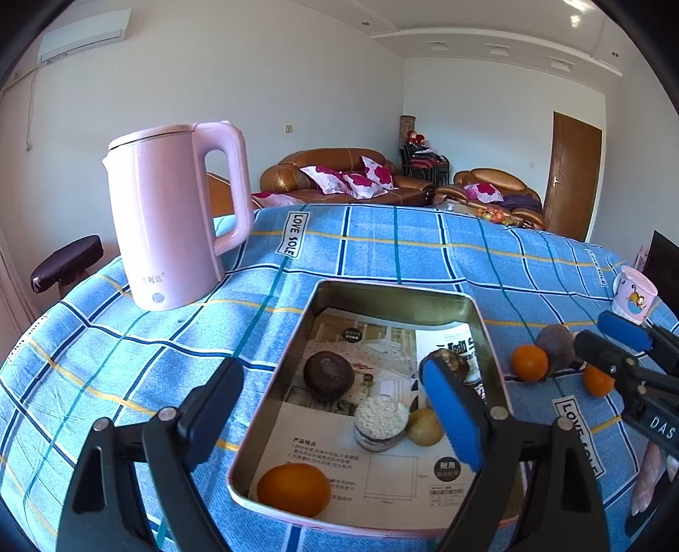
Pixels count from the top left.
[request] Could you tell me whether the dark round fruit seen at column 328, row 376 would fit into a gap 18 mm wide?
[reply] No
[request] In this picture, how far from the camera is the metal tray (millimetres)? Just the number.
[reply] 238
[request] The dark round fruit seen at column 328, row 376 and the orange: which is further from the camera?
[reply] dark round fruit
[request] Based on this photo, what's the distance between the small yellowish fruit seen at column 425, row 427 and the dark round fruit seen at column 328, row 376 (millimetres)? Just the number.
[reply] 75
